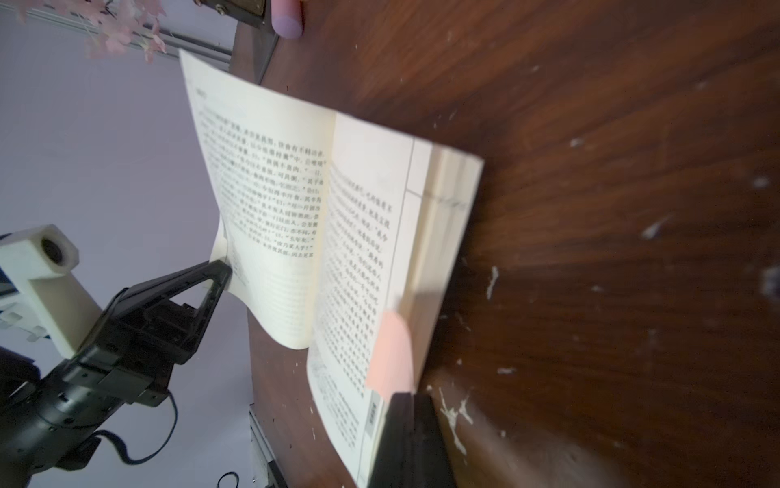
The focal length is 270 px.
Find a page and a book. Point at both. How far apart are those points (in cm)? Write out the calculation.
Page: pixel (264, 134), depth ~ 16.3 cm
Book: pixel (345, 200), depth ~ 15.7 cm
Difference across the image ~ 6.3 cm
Depth difference = 16.3 - 15.7 = 0.6 cm
Distance = sqrt(difference across the image**2 + depth difference**2) = sqrt(6.3**2 + 0.6**2) = 6.3 cm
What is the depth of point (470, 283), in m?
0.116
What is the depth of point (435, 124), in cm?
12.8
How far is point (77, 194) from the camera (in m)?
0.479
